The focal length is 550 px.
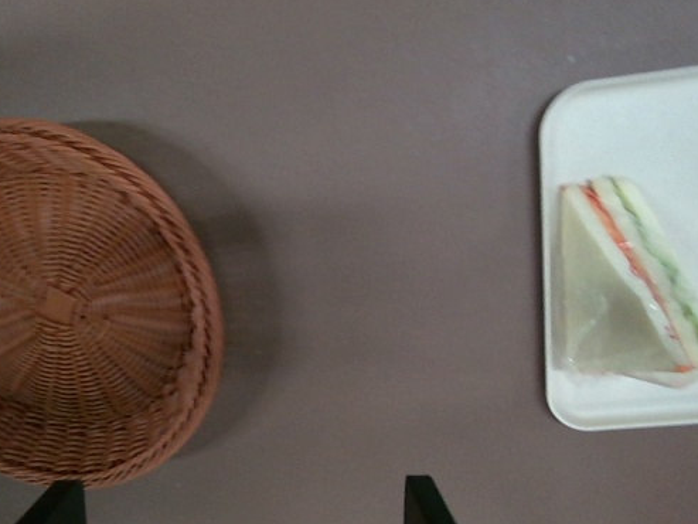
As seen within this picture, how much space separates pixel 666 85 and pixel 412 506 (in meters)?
0.377

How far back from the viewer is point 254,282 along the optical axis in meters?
0.443

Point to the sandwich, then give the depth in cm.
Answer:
(630, 289), 37.2 cm

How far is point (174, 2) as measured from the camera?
15.84 inches

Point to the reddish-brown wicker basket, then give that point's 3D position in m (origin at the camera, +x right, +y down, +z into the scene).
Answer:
[37, 300], at (-0.258, 0.032, 0.439)

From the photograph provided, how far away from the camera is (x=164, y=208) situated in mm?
375

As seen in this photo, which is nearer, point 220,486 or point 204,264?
point 204,264

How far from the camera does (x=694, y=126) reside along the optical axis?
398mm

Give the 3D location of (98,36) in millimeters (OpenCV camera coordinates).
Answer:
(-187, -168, 410)

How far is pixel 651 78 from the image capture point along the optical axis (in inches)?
15.48

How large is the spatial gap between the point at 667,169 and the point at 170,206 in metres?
0.351

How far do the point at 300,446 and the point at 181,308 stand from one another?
160mm

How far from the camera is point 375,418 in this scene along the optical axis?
463mm

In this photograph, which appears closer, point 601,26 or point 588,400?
point 601,26

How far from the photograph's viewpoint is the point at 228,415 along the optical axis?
1.540ft

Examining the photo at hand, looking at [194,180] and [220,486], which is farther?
[220,486]

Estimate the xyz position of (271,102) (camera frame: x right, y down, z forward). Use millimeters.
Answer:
(-58, -118, 413)

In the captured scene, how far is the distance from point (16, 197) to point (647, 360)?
18.77 inches

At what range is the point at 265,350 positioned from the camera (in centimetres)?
45.4

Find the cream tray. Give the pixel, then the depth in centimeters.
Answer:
(660, 104), 39.6 centimeters
